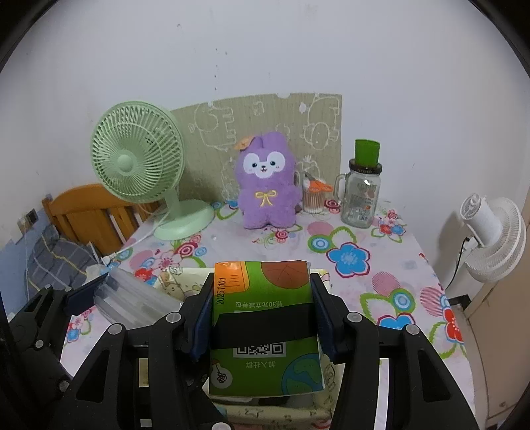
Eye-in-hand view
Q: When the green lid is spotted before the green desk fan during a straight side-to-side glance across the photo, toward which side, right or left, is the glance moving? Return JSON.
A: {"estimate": "left"}
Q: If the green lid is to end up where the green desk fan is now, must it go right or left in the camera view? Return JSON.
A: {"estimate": "left"}
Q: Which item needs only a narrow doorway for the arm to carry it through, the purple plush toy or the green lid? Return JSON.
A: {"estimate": "the green lid"}
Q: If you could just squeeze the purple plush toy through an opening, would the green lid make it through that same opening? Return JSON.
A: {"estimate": "yes"}
